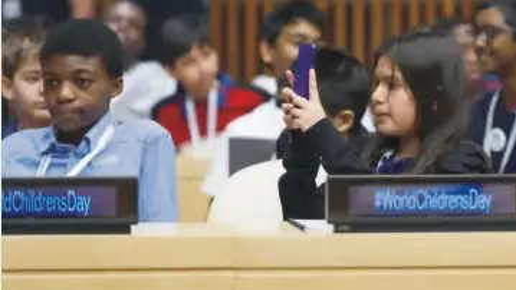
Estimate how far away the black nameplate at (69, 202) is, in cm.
454.8
